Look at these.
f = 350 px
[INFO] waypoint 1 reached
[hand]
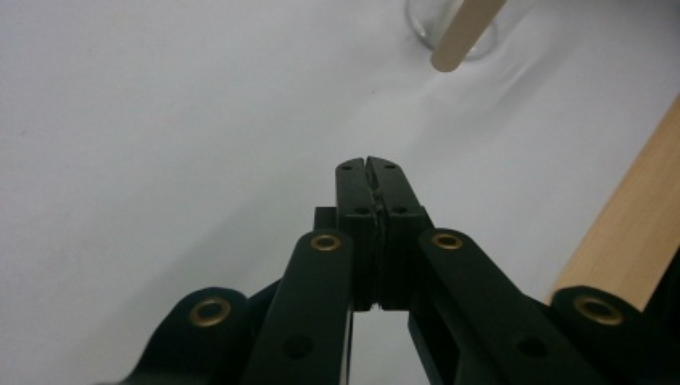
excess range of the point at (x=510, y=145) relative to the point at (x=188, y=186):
4.9 cm.
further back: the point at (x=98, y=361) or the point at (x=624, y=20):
The point at (x=624, y=20).
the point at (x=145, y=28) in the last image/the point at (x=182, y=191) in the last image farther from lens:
The point at (x=145, y=28) in the last image.
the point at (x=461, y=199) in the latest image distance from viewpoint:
21.6 cm.
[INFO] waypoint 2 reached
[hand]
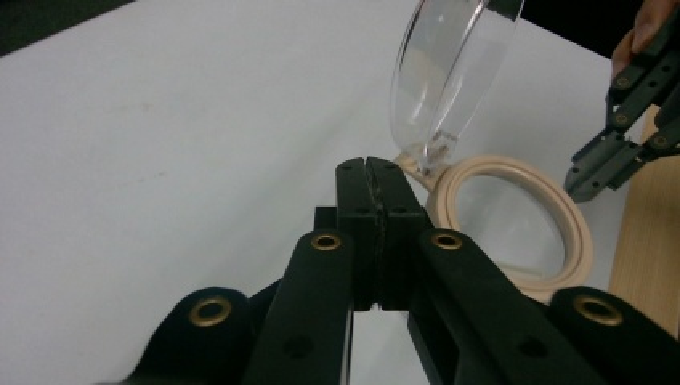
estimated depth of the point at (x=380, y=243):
8.8 cm.
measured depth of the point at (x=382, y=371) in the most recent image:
20.9 cm.
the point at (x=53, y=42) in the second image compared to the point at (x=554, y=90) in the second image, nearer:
The point at (x=53, y=42) in the second image.
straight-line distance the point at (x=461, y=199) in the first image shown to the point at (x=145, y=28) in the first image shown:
22.3 cm.
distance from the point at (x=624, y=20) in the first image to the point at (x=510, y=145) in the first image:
18.8 cm.
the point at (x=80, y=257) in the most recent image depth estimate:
21.4 cm.
